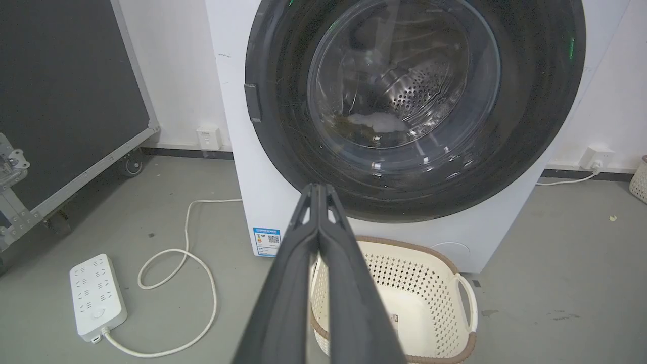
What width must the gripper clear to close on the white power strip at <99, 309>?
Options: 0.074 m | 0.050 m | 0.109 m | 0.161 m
0.109 m
